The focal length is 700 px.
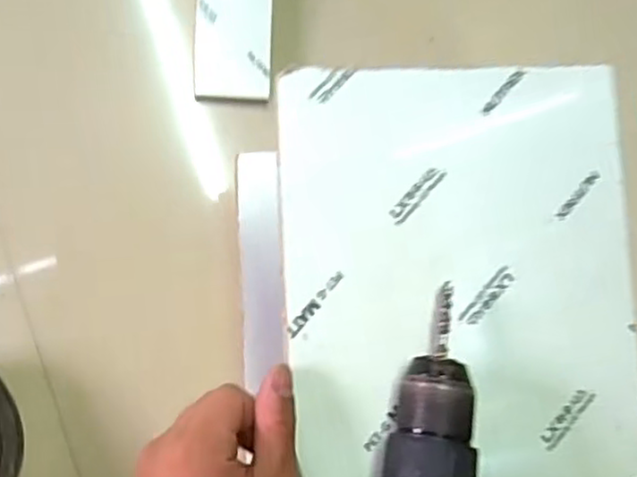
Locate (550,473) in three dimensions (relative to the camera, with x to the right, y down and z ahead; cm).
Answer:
(12.5, 12.8, 40.1)

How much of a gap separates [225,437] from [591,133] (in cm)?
26.9

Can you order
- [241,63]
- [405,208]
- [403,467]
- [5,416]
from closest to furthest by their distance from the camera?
[403,467], [405,208], [5,416], [241,63]

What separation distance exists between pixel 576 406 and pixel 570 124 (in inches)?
6.27

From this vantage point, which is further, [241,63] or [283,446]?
[241,63]

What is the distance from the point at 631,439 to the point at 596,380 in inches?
1.47

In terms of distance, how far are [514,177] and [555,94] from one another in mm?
53

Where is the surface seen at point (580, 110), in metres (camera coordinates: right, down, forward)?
(0.150, -0.075, 0.415)

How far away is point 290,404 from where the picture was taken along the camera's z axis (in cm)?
36.7

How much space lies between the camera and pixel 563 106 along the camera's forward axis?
1.354ft

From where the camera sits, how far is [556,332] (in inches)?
16.25

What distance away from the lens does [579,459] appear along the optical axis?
405mm

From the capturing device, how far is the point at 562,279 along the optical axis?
16.30 inches

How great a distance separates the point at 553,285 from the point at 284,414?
17.2cm

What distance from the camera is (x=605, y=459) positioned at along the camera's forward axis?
1.342 ft

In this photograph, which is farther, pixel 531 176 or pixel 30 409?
pixel 30 409

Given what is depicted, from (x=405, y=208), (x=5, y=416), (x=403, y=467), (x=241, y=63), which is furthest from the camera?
(x=241, y=63)

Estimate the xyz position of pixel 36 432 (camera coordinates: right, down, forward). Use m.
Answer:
(-0.262, 0.179, 0.639)

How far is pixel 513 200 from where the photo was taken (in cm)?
41.4

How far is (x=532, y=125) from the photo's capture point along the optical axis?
0.410m

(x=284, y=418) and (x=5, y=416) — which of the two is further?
(x=5, y=416)

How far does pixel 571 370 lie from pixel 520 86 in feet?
0.537

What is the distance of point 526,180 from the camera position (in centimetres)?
41.3
